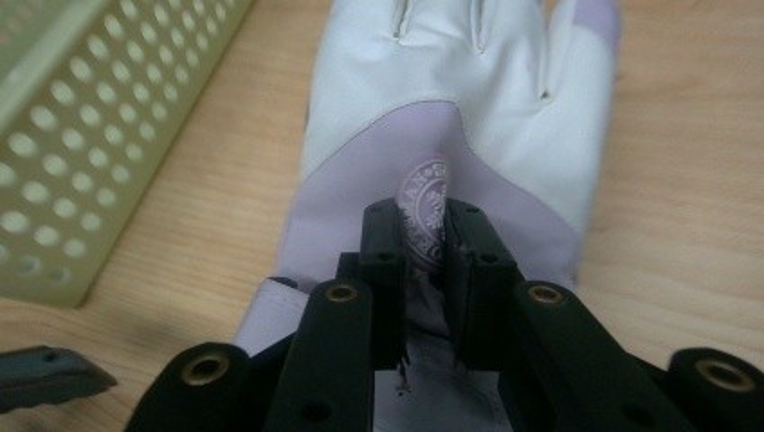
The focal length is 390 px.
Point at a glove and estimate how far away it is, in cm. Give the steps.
Position in the image: (460, 96)
Opposite edges: (305, 149), (588, 209)
Size in the image = √((588 - 305)² + (209 - 149)²) = 289 px
True size ≈ 9.5 cm
Depth = focal length · true size / size in the image = 390 · 9.5 / 289 = 12.8 cm
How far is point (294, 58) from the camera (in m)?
0.263
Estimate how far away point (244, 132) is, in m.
0.240
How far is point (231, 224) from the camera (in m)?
0.211
